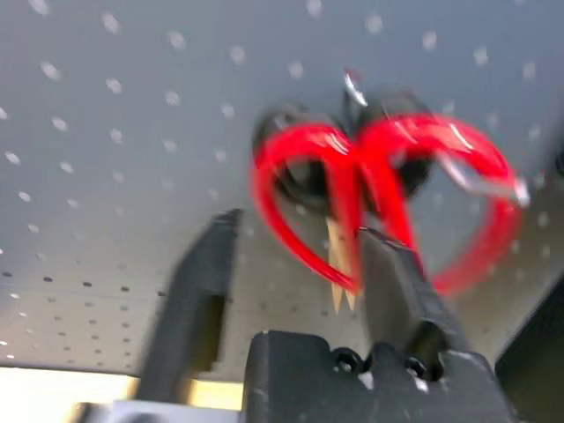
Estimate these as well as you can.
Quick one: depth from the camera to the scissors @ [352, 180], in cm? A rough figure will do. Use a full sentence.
Seen from the camera, the scissors @ [352, 180] lie at a depth of 11 cm.

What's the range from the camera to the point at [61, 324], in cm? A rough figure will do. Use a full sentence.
The picture puts the point at [61, 324] at a depth of 24 cm.

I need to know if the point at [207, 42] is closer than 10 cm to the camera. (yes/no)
No.

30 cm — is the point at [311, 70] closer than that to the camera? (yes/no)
Yes.

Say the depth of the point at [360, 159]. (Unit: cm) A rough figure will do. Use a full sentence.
Along the camera's viewing axis, the point at [360, 159] is 10 cm out.

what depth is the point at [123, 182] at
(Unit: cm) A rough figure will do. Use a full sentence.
The camera sees the point at [123, 182] at a depth of 16 cm.

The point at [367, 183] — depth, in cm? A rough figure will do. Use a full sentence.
In camera coordinates, the point at [367, 183] has a depth of 11 cm.

